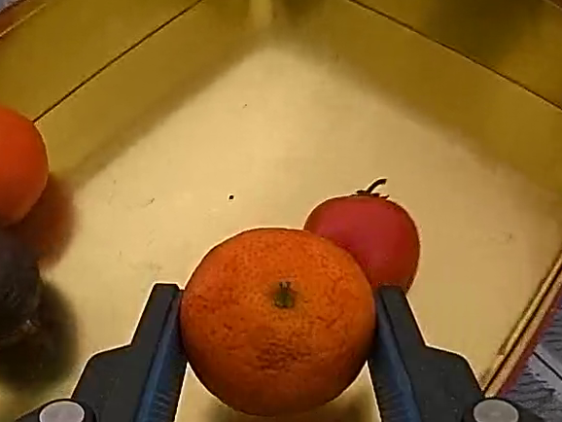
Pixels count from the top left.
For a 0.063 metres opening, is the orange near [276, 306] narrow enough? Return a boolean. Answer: True
